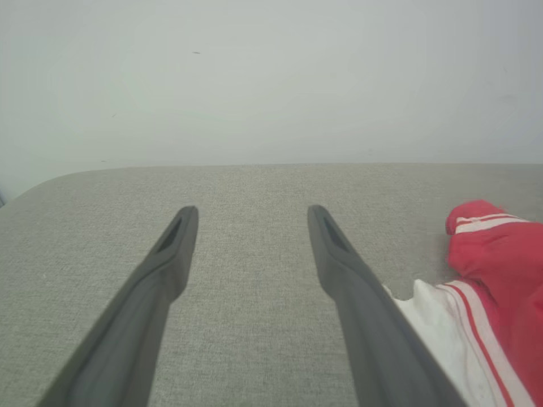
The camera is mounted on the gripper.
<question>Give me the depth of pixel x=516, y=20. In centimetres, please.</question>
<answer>50 centimetres</answer>
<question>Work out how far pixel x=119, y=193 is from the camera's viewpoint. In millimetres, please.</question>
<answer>383 millimetres</answer>
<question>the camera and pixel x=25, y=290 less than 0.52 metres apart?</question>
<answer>yes</answer>
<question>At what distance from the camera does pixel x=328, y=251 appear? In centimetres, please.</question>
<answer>8 centimetres</answer>
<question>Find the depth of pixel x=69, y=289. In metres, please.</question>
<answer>0.24 metres</answer>
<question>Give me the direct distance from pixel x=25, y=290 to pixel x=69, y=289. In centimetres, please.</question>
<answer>4 centimetres</answer>
